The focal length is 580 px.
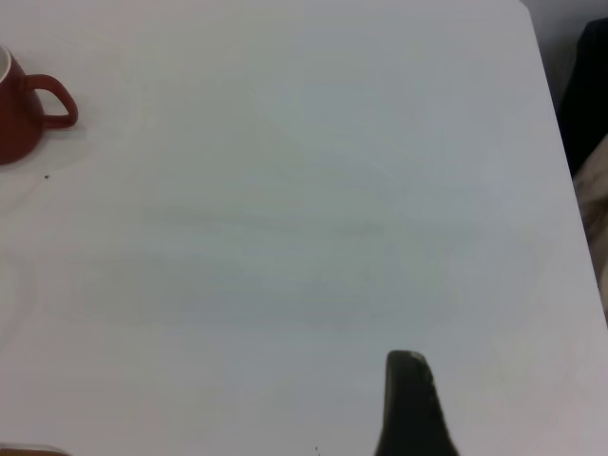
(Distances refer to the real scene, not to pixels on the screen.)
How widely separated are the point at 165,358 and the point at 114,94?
0.273 meters

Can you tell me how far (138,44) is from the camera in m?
0.597

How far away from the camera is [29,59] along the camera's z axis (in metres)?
0.577

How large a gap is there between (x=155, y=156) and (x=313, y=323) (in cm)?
21.4

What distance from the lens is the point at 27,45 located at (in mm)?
586

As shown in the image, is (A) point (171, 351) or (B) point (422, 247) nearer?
(A) point (171, 351)

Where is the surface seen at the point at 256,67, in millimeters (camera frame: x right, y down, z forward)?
(-43, -169, 593)

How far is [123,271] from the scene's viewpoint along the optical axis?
0.469m

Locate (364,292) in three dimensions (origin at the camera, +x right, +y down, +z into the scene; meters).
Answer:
(0.054, 0.049, 0.474)

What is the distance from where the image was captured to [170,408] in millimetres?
417

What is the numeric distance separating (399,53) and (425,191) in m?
0.177

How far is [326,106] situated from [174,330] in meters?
0.267

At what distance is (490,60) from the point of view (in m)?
0.622

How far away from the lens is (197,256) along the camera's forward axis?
0.480 m

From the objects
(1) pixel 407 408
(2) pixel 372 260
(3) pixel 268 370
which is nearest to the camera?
(1) pixel 407 408

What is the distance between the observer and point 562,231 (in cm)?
51.7

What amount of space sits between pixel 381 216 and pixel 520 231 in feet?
0.403

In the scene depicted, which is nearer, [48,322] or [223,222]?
[48,322]

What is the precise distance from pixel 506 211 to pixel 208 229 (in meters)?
0.267

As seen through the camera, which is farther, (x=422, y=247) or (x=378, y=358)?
(x=422, y=247)

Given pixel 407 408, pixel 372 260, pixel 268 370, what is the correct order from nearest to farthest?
pixel 407 408 < pixel 268 370 < pixel 372 260

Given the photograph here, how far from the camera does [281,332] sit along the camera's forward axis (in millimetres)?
451

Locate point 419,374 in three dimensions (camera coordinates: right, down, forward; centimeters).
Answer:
(2.4, 2.8, 11.4)
